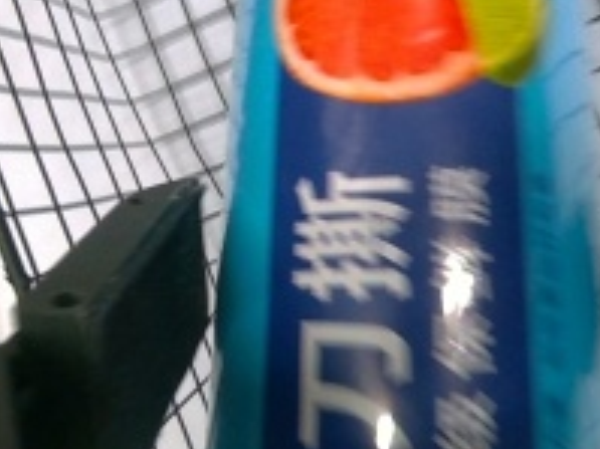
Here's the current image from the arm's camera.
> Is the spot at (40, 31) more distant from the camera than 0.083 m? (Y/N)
Y
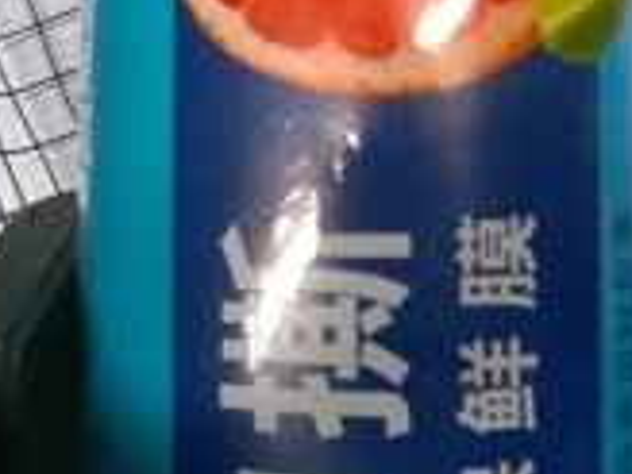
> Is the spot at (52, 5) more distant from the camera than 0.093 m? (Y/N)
Y
